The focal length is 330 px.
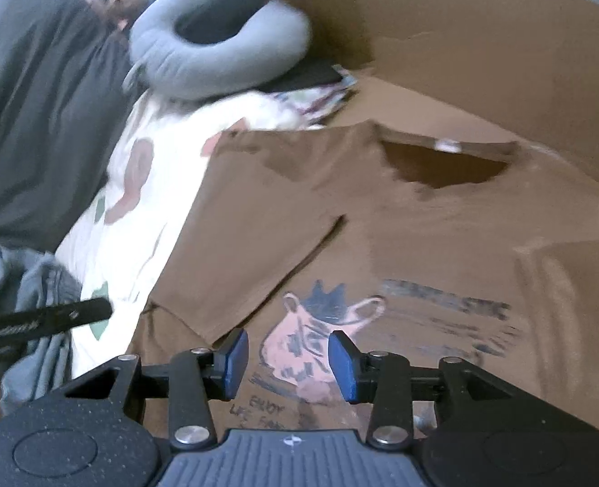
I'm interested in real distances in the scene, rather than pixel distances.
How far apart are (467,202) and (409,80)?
0.897 feet

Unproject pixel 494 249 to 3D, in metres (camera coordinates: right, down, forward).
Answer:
(0.178, 0.003, 0.276)

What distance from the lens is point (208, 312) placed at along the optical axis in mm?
330

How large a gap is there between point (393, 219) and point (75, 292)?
1.408ft

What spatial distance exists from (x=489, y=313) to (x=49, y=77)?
0.671m

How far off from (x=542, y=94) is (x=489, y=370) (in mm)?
324

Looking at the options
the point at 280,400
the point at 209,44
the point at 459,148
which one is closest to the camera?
the point at 280,400

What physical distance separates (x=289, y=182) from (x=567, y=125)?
0.355 meters

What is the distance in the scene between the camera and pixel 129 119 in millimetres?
495

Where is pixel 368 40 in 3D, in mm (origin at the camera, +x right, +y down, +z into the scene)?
(111, -326, 469)

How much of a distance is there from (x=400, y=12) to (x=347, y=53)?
15.8 cm

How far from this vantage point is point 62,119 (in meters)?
0.435

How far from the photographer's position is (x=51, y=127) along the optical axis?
1.406 ft

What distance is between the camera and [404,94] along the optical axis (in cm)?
48.2

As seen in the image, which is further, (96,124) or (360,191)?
(96,124)

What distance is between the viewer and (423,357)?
9.81 inches

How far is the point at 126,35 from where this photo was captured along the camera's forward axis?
473 mm

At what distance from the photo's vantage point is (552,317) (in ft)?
0.739

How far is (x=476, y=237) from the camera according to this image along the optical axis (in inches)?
11.29

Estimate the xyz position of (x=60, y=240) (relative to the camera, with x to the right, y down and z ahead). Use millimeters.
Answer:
(-434, -12, 513)

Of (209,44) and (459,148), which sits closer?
(459,148)

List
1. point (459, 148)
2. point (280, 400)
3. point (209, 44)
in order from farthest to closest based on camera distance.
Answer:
point (209, 44) > point (459, 148) > point (280, 400)

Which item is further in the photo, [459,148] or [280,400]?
[459,148]
